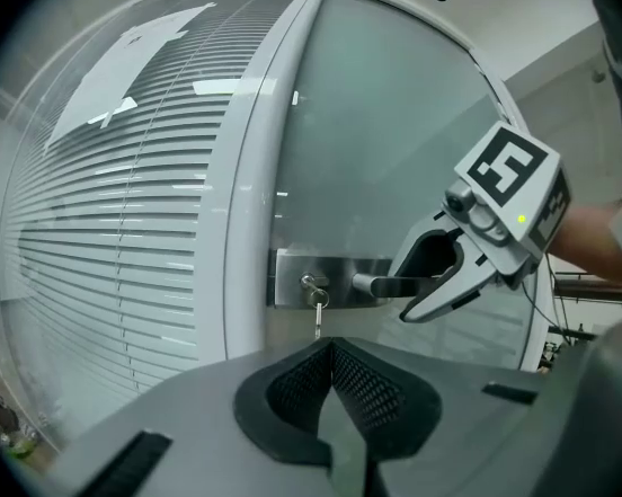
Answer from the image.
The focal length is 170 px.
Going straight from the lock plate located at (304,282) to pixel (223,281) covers 86 millimeters.
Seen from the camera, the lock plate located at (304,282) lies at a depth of 190 millimeters.
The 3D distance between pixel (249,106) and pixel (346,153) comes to 156 millimeters.
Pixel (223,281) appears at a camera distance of 161 millimeters.
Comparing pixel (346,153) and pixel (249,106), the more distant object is pixel (346,153).
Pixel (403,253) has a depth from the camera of 178 millimeters.
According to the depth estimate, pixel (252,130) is 175 millimeters from the camera.
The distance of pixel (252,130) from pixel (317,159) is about 102 millimeters.
